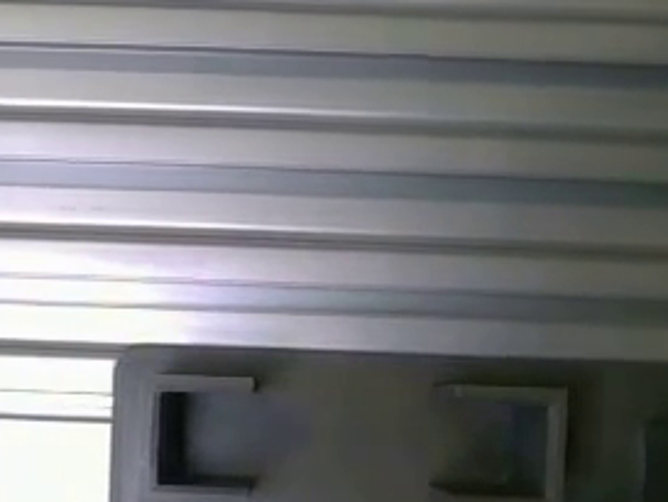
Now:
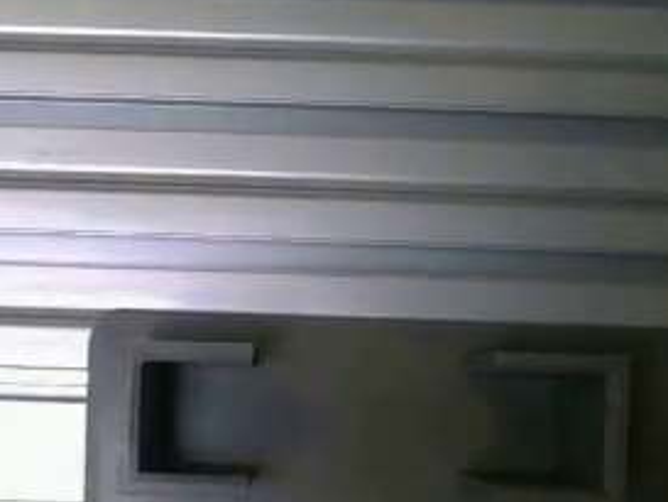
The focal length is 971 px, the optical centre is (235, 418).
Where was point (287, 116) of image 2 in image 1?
[284, 178]
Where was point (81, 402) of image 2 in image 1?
[107, 423]
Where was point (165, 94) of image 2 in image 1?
[179, 159]
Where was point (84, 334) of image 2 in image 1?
[110, 364]
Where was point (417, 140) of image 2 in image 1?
[394, 199]
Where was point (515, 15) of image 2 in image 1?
[479, 93]
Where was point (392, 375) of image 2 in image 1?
[372, 401]
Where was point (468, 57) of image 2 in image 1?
[439, 128]
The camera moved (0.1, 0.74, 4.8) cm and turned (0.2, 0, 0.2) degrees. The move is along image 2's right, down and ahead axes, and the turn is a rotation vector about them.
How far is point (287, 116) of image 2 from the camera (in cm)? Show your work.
Match in image 1: (284, 178)
Lens distortion: small
Corrected for the turn = (284, 178) rotated by (-0.2, 0, -0.2) degrees = (283, 181)
Shift in y = 181 - 116 = 65 px
Pixels from centre = 181 - 418 = -237 px
Depth = (focal length * move down - pixels from centre * move ahead) / shift = (971 * 0.74 - (-237) * 4.8) / 65 = (718.54 - (-1137.6)) / 65 = 1856.14 / 65 = 28.6 cm
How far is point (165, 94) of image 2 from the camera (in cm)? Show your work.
Match in image 1: (179, 159)
Lens distortion: small
Corrected for the turn = (179, 159) rotated by (-0.2, 0, -0.2) degrees = (178, 163)
Shift in y = 163 - 94 = 69 px
Pixels from centre = 163 - 418 = -255 px
Depth = (focal length * move down - pixels from centre * move ahead) / shift = (971 * 0.74 - (-255) * 4.8) / 69 = (718.54 - (-1224)) / 69 = 1942.54 / 69 = 28.2 cm
